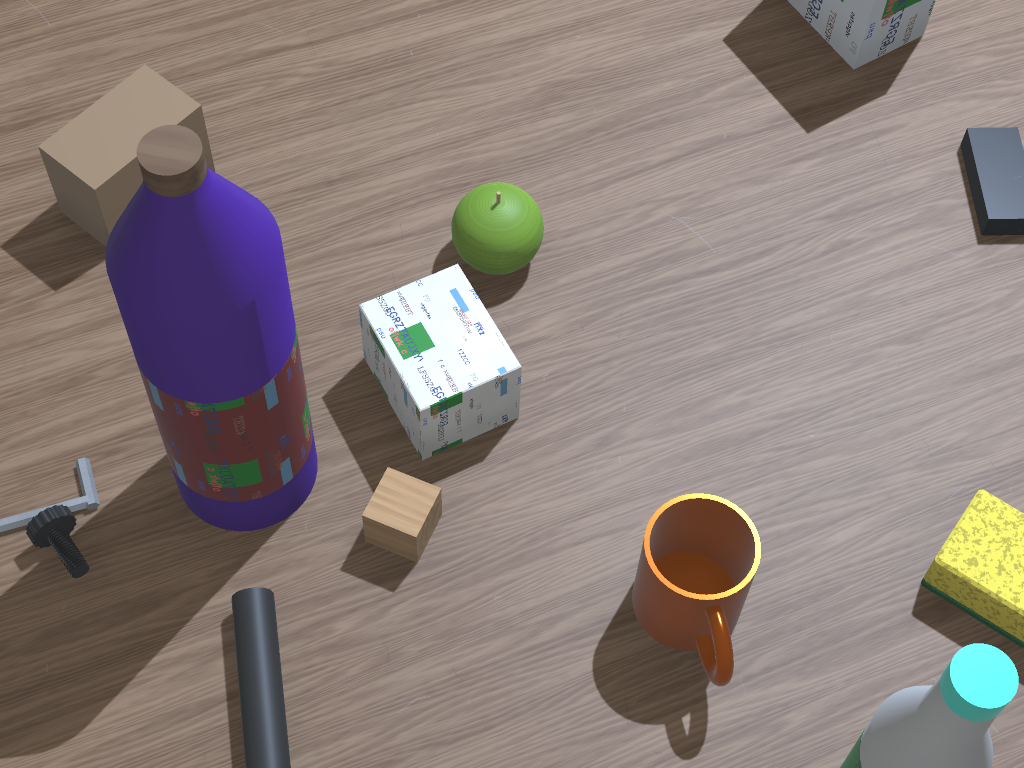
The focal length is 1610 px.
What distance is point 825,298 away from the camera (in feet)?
3.564

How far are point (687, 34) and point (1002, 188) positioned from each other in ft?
0.852

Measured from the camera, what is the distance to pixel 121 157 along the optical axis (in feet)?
3.426

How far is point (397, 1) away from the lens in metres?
1.216

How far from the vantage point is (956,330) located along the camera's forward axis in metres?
1.076

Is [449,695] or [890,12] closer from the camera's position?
[449,695]

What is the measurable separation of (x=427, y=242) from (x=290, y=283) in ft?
0.320

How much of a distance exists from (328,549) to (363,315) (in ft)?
0.477

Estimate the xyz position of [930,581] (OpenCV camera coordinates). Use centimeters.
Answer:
(25.1, 11.9, 96.9)

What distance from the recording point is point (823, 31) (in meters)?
1.203

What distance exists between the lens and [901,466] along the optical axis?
102.1 centimetres

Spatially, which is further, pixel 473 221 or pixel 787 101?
pixel 787 101

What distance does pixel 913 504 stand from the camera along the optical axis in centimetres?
100.8

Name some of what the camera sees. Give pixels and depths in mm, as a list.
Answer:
- mug (698, 563): 979 mm
- box (440, 361): 979 mm

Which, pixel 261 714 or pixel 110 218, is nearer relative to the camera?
pixel 261 714

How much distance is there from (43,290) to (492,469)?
1.072 feet

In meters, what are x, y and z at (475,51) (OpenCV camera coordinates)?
(-0.027, -0.246, 1.192)

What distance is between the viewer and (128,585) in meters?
0.966
